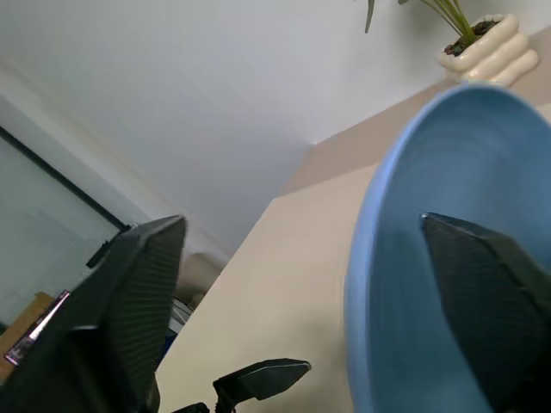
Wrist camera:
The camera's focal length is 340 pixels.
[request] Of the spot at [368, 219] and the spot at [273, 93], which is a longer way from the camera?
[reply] That would be the spot at [273, 93].
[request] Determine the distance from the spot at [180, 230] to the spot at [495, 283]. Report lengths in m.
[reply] About 0.077 m apart.
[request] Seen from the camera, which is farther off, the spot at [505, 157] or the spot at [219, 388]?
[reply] Farther: the spot at [219, 388]
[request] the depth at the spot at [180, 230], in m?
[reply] Depth: 0.096 m.
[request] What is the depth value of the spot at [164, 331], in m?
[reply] It's roughly 0.081 m from the lens.
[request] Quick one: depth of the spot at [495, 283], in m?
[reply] Approximately 0.068 m.
